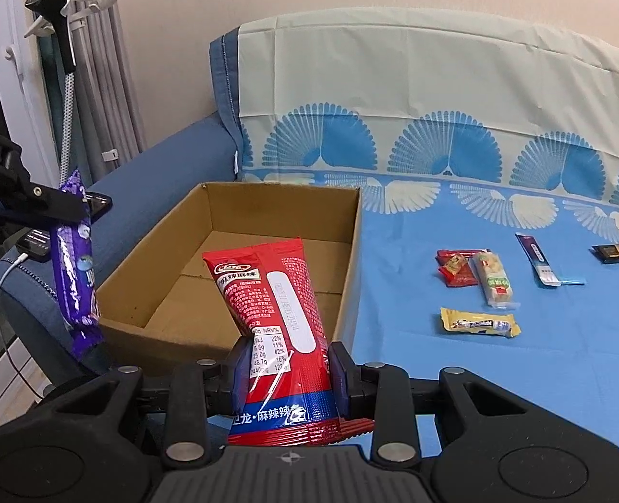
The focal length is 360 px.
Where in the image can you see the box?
[353,249]

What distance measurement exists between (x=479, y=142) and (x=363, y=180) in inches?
11.38

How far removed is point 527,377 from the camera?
1.243ft

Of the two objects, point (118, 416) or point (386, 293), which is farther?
point (386, 293)

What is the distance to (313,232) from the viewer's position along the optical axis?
609mm

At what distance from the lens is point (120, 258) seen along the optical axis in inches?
18.17

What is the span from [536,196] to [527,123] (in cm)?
17.2

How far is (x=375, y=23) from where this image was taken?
0.679 m

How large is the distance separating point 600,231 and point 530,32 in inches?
18.86

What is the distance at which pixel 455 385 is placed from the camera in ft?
0.265

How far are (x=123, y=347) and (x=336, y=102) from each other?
668 mm

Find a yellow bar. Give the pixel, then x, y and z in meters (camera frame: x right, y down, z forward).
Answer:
[479, 323], at (0.229, 0.094, 0.439)

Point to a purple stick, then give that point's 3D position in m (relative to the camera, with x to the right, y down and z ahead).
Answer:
(538,260), at (0.417, 0.013, 0.560)

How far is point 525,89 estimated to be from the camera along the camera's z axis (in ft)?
2.121

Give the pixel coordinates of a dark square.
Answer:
(613,254)

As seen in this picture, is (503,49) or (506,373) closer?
(506,373)

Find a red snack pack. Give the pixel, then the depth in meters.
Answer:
[275, 306], 0.147 meters

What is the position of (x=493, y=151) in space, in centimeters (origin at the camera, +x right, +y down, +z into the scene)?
(42.4, -23.0, 72.6)

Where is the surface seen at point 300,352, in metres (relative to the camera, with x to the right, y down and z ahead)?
(-0.003, 0.038, 0.132)

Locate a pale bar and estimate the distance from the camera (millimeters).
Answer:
[493,277], 508 millimeters

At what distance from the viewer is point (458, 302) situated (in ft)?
1.660

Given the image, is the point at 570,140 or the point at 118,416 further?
the point at 570,140

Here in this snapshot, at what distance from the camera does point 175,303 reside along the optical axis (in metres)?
0.492
